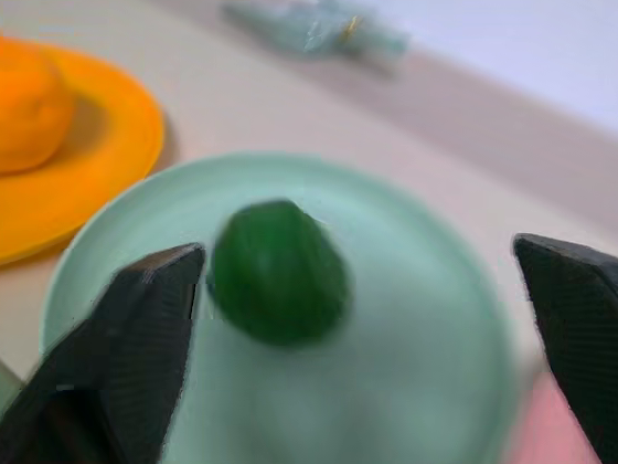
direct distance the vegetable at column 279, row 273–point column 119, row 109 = 0.198 metres
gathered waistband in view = No
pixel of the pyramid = Not in frame
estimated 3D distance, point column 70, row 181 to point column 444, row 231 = 0.207 metres
